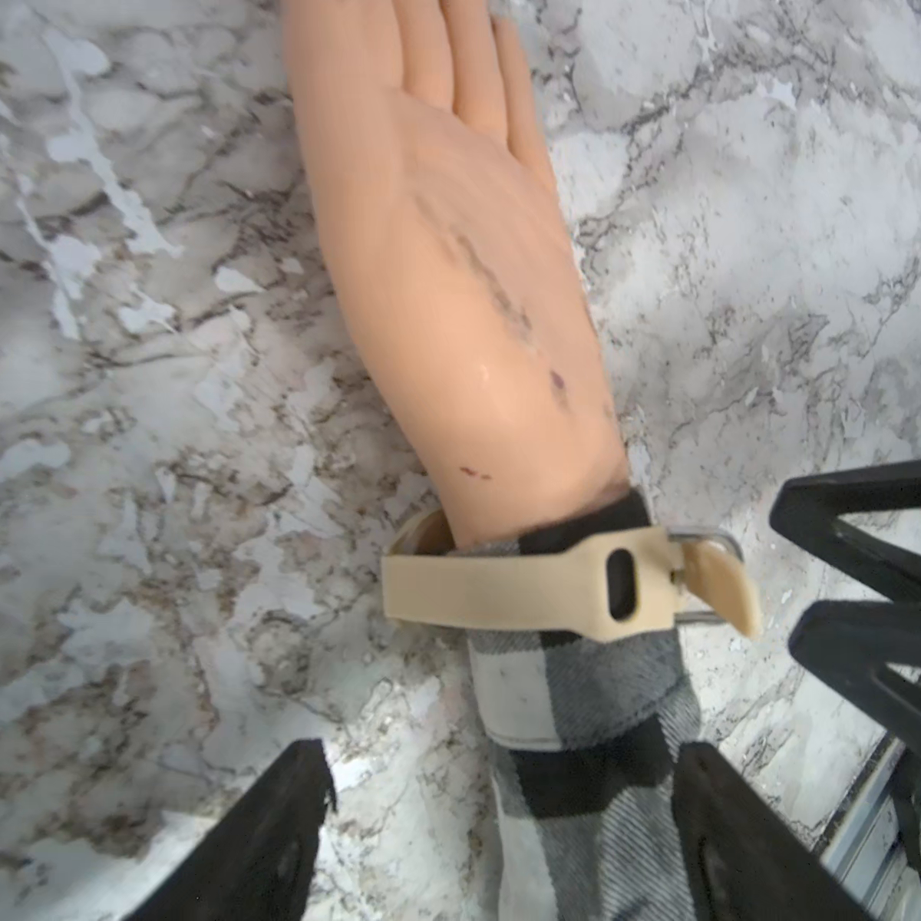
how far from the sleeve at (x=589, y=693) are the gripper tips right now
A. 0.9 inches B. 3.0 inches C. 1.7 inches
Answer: A.
